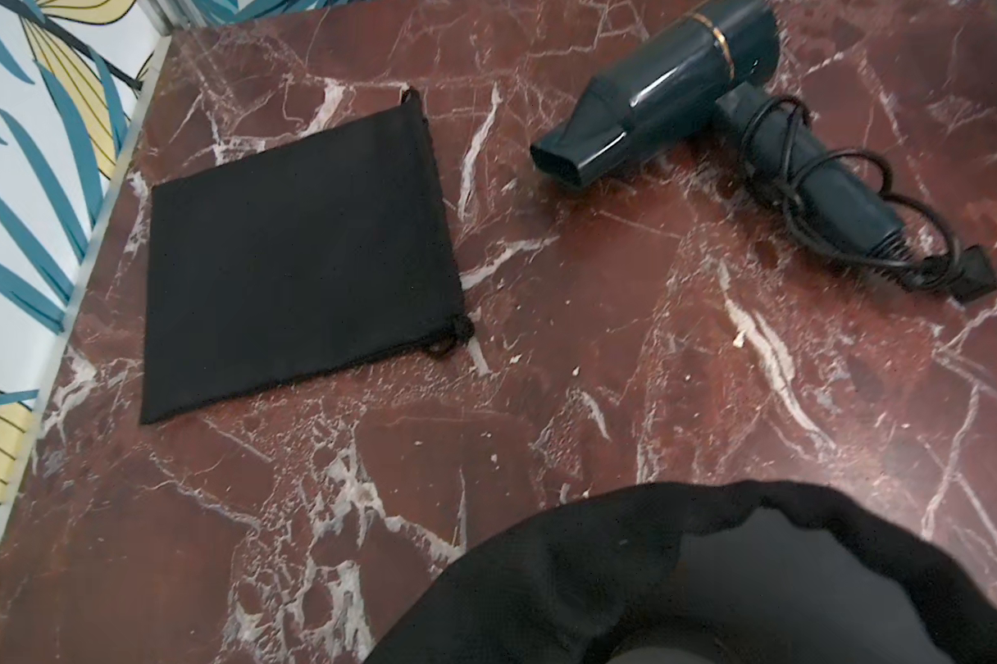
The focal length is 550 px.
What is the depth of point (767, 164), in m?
0.35
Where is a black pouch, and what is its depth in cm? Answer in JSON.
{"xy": [301, 279], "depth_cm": 41.8}
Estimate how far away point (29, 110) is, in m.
0.47
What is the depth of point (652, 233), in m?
0.38
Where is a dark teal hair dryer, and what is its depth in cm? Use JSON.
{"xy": [684, 85], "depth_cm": 35.2}
